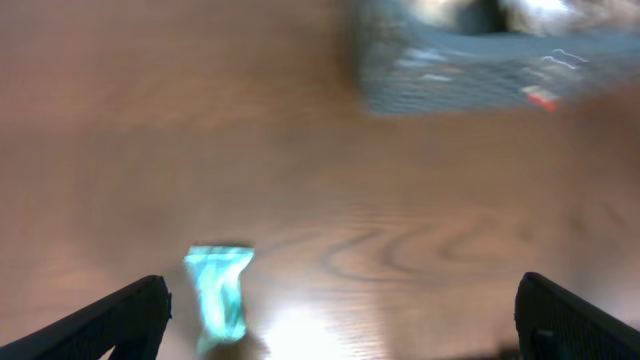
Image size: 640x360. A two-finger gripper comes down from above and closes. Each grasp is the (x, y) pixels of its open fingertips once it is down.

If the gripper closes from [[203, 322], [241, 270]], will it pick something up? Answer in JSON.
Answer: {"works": false, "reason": "slips"}

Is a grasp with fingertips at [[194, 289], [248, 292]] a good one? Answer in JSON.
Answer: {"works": true}

